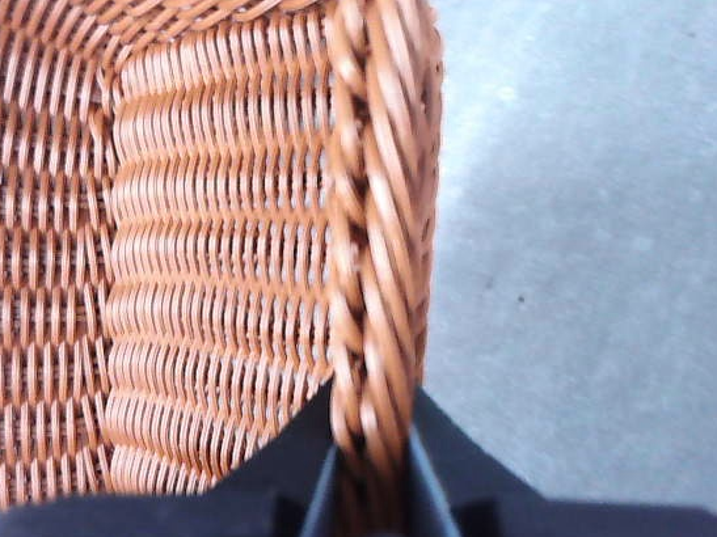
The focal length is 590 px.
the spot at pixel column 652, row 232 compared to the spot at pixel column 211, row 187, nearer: the spot at pixel column 211, row 187
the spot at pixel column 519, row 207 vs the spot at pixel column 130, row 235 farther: the spot at pixel column 519, row 207
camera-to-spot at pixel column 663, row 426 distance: 13.2 inches
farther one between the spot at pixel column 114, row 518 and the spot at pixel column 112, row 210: the spot at pixel column 112, row 210
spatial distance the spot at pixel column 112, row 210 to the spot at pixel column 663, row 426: 12.3 inches
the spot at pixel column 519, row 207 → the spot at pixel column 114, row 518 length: 15.7 inches
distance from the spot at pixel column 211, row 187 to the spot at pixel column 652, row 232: 11.9 inches
